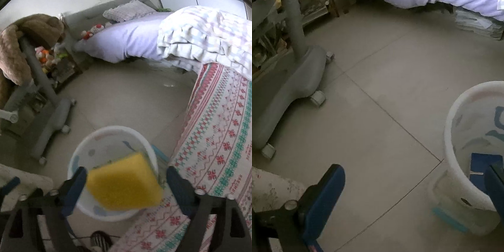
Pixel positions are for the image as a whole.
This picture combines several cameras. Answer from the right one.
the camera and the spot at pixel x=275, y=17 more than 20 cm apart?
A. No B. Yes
B
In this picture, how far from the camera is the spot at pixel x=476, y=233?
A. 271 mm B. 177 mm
A
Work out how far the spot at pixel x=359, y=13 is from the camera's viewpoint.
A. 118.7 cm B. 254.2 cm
A
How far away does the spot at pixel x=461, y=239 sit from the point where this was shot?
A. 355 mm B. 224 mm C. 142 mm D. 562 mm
A
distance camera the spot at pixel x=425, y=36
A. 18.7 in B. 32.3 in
B
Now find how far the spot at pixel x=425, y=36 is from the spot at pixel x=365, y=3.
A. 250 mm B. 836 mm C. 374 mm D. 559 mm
B
